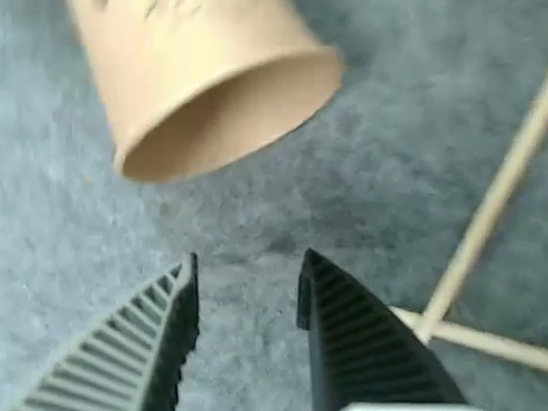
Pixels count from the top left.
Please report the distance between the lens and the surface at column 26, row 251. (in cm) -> 18.7cm
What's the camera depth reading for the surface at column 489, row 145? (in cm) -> 17.7cm
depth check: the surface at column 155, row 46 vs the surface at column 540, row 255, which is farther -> the surface at column 540, row 255
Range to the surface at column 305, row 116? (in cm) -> 17.1cm
